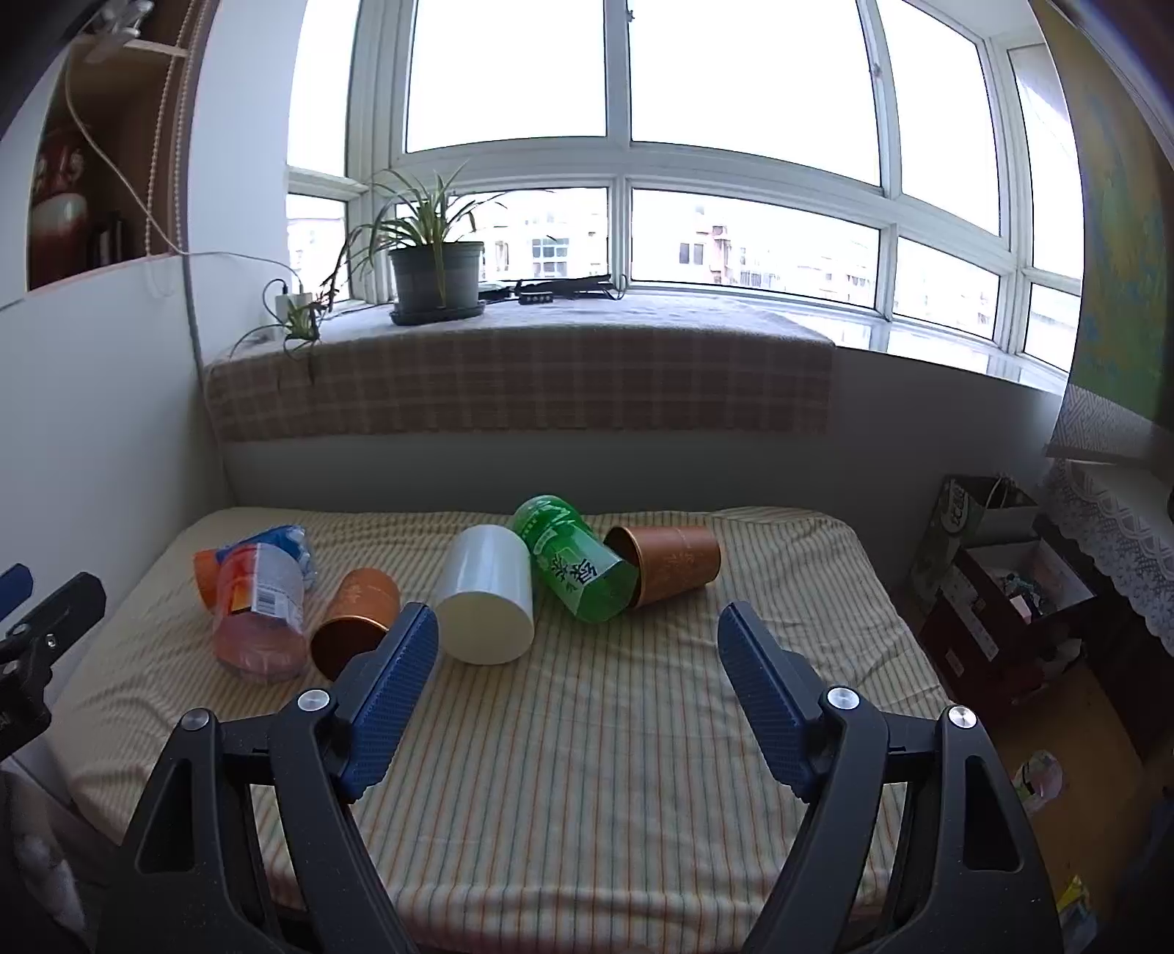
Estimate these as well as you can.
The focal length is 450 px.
Toward the white cup, the striped cloth at (x=585, y=793) must move in the image in this vertical direction: up.
toward the potted plant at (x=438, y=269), the camera-relative depth direction for the green bottle: farther
Along the image's vertical axis, the potted plant is displaced from the green bottle in this direction: up.
